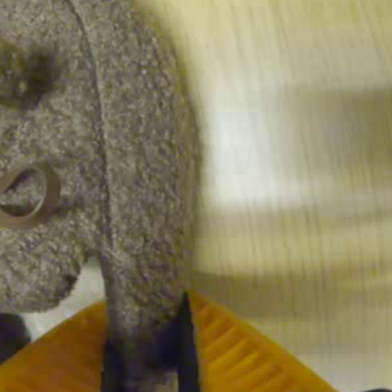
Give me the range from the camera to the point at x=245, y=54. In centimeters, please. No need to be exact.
16
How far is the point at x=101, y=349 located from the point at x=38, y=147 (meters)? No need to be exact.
0.07
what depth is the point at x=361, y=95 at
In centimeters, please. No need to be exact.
15
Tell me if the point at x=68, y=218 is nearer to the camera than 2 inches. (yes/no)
No.
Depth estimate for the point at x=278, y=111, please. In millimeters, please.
160
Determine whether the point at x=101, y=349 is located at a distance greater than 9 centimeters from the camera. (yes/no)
Yes.
